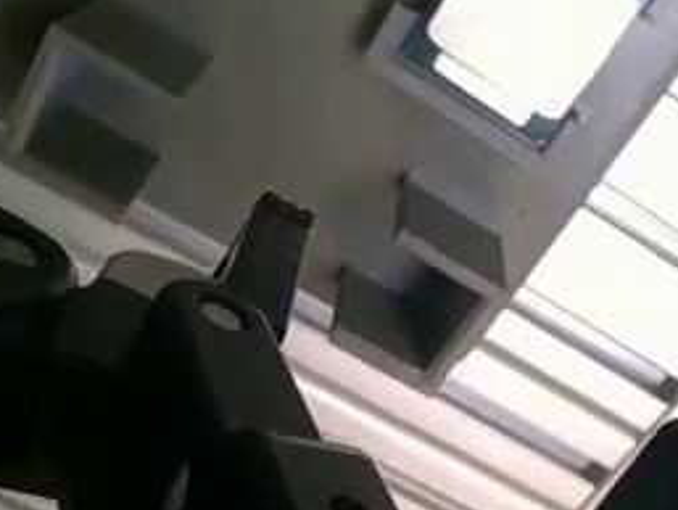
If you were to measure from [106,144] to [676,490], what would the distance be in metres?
0.200

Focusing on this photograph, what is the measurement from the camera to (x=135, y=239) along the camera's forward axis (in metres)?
0.322

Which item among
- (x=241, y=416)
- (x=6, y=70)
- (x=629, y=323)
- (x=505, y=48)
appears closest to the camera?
(x=241, y=416)

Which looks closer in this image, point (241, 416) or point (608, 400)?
point (241, 416)

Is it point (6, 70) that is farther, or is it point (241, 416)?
point (6, 70)

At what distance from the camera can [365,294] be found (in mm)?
303

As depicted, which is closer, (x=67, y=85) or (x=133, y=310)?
(x=133, y=310)

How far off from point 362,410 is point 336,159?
8.9 cm

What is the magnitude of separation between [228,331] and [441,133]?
0.636 ft

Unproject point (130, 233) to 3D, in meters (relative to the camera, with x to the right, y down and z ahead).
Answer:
(-0.061, -0.005, 0.321)

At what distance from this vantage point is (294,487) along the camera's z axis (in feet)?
0.271

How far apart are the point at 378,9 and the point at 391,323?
3.31 inches

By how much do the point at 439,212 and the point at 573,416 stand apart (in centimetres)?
9.3

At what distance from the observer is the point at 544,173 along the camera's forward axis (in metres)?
0.294

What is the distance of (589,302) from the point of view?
318 millimetres

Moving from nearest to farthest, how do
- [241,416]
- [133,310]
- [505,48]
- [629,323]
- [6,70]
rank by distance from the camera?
[241,416]
[133,310]
[505,48]
[6,70]
[629,323]

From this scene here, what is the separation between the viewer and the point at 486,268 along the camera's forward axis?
0.275 metres

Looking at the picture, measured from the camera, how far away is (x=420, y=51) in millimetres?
274

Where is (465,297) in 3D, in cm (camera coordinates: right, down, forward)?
(3.4, 1.2, 28.1)

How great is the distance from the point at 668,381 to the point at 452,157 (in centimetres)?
10.7

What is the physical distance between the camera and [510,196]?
298 mm

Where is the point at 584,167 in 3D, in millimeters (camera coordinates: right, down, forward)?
(69, -24, 293)

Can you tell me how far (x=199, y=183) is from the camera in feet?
0.999
